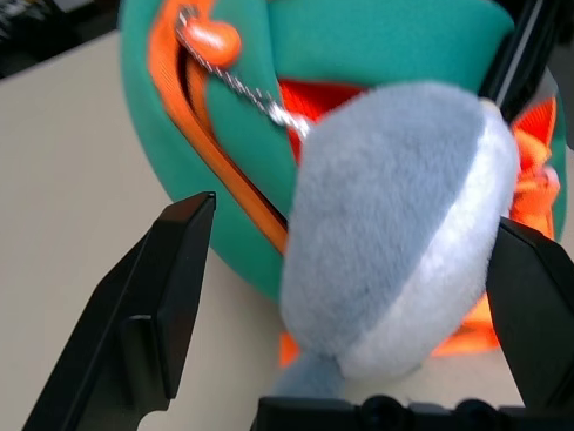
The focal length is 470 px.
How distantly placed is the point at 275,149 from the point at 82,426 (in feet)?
0.32

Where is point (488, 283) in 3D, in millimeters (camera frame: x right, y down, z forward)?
(49, 17, 112)

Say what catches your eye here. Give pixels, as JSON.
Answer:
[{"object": "grey-and-white plush shark toy", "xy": [396, 228]}]

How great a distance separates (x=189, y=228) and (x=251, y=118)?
55mm

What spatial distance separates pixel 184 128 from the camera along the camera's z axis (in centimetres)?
15.4

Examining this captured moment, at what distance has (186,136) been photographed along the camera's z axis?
0.16 m

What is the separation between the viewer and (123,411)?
3.13 inches

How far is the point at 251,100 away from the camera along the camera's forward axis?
0.472 feet

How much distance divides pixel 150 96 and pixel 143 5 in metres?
0.04

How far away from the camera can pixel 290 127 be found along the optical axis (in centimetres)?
14.0

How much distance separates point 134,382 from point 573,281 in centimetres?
8.2

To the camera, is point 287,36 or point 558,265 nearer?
point 558,265

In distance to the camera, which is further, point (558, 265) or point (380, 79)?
point (380, 79)

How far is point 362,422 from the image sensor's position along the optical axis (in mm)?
61

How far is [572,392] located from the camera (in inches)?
3.13

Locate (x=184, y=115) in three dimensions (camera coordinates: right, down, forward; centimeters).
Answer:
(-3.3, -3.3, 15.2)

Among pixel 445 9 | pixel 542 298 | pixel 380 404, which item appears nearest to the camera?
pixel 380 404

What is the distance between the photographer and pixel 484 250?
10.7 centimetres
